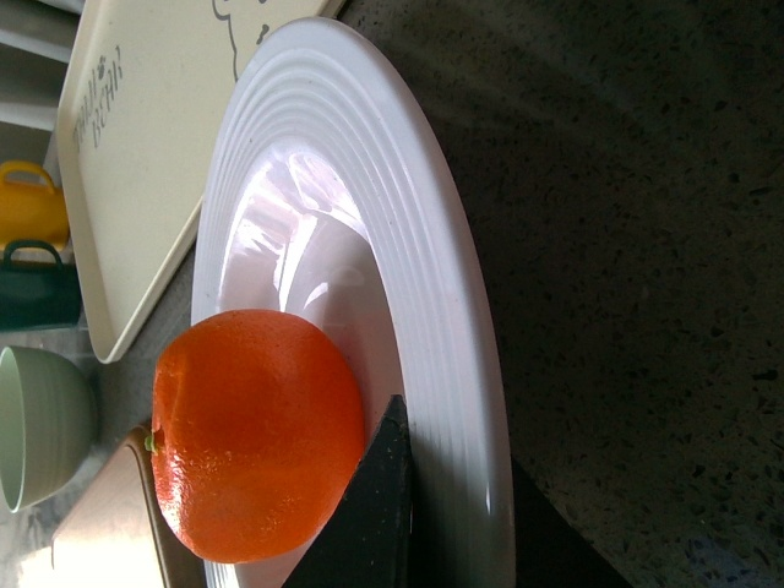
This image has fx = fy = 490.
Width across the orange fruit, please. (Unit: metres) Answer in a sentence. Side to side, the width of the orange fruit is about 0.058 m.
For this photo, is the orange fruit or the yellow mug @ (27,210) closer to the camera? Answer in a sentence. Of the yellow mug @ (27,210) and the orange fruit, the one nearer the lens is the orange fruit.
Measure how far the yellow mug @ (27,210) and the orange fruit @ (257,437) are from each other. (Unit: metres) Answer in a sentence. The Euclidean distance from the yellow mug @ (27,210) to the orange fruit @ (257,437) measures 0.477 m.
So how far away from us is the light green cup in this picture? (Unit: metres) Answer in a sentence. The depth of the light green cup is 0.395 m.
